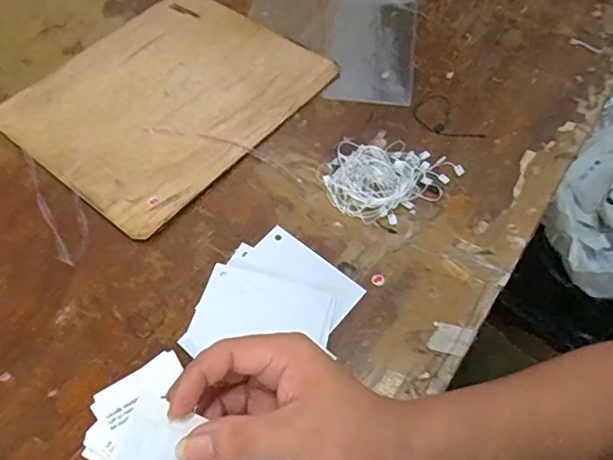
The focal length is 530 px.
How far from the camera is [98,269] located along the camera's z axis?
1.483ft

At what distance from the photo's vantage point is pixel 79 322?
0.429 metres

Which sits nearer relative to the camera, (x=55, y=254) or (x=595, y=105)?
(x=55, y=254)

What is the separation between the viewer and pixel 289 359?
281 mm

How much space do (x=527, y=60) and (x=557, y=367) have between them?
0.363 meters

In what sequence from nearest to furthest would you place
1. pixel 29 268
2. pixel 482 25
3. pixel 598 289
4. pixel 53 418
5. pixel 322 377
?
1. pixel 322 377
2. pixel 53 418
3. pixel 29 268
4. pixel 482 25
5. pixel 598 289

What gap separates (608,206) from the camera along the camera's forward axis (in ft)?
2.739

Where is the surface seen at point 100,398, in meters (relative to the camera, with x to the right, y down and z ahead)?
(-0.144, 0.118, 0.375)

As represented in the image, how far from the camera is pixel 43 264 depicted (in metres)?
0.458

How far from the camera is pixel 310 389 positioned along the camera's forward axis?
27.6cm

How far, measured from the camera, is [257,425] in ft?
0.860

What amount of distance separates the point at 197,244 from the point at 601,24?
1.733 feet

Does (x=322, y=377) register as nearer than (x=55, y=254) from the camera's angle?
Yes

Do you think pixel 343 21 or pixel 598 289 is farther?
pixel 598 289

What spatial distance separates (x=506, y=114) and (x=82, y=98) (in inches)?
17.49

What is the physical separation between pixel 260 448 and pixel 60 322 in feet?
0.814

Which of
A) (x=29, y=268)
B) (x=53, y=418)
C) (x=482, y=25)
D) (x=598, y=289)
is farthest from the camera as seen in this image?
(x=598, y=289)

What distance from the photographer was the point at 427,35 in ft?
1.972

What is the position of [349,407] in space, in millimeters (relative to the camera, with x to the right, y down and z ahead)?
(23, 92, 277)

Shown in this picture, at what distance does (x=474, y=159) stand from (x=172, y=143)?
0.296 meters

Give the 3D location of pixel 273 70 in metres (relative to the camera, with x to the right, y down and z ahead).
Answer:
(-0.036, -0.176, 0.575)

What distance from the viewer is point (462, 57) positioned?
58.0 cm

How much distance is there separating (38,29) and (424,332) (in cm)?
56.1
